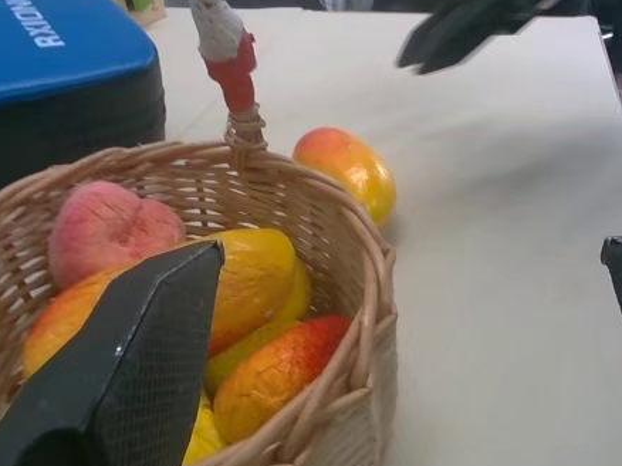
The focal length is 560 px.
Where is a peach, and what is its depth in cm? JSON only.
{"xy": [110, 228], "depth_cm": 26.0}
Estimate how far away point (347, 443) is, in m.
0.18
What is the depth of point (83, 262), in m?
0.26
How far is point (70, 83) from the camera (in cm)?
38.0
